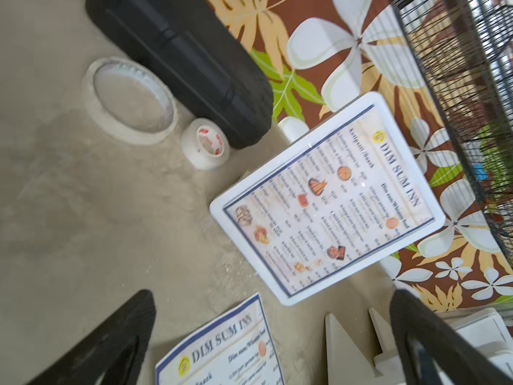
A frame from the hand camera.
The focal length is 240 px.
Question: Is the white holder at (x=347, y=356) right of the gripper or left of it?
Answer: right

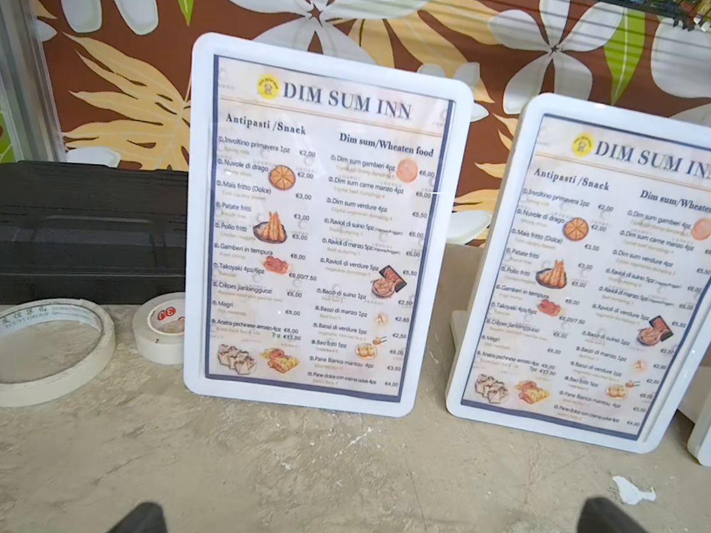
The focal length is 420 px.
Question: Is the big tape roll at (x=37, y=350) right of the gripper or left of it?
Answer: left

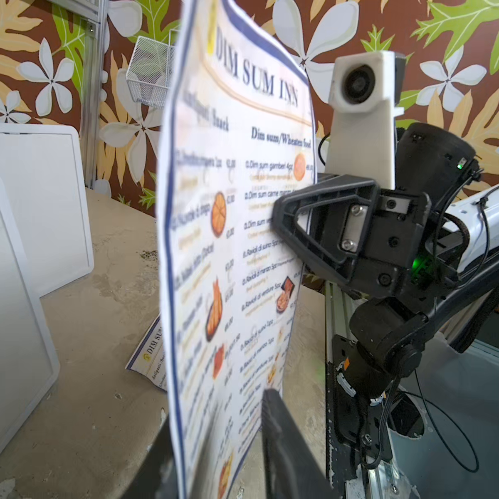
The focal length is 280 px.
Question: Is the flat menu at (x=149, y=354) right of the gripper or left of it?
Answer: left

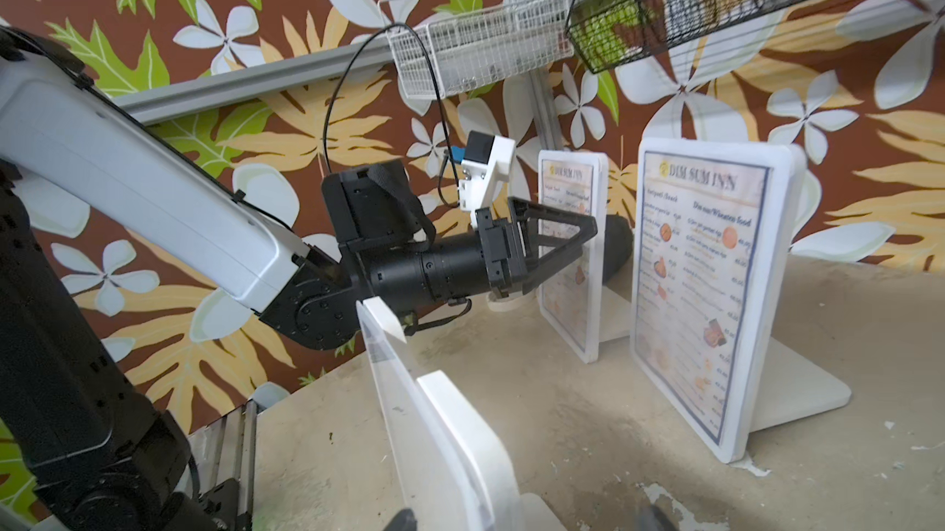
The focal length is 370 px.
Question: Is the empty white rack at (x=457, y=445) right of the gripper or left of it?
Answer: left

